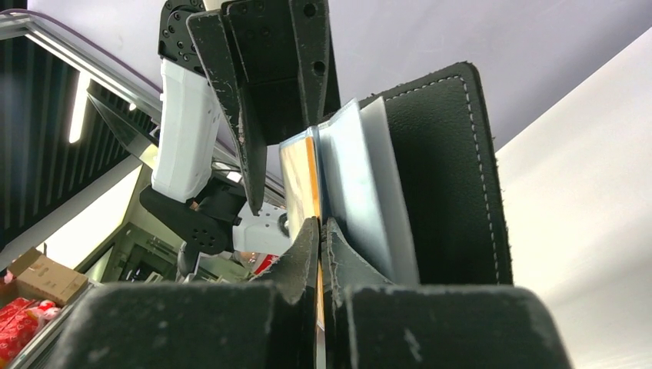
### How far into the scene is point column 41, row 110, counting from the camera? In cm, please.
264.0

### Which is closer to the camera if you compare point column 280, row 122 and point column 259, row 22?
point column 259, row 22

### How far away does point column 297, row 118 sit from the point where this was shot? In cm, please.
24.4

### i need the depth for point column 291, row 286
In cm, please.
7.5

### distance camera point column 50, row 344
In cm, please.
279.6

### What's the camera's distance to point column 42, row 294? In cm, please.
280.6

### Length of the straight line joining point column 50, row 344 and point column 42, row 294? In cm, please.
42.0

